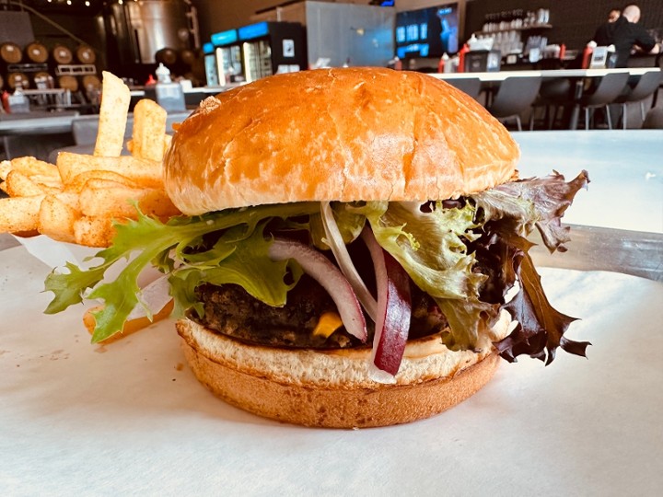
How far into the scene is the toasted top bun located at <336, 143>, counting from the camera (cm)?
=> 21.2 cm from the camera.
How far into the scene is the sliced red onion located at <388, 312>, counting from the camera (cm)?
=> 21.3 cm from the camera.
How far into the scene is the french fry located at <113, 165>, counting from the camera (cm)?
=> 30.0 cm from the camera.
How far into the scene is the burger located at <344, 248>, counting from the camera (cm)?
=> 22.0 cm from the camera.
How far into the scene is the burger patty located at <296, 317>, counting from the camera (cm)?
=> 22.4 cm from the camera.
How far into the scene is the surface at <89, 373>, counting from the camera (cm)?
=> 26.9 cm from the camera.
